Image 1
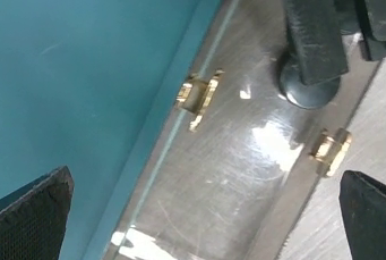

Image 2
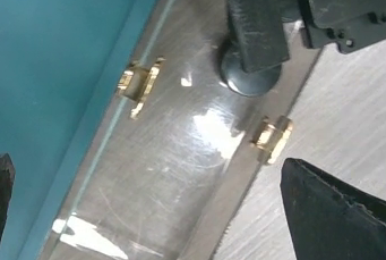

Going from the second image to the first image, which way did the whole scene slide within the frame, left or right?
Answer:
Right
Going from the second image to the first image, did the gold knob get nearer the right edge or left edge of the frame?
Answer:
Right edge
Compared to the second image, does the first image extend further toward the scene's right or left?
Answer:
Left
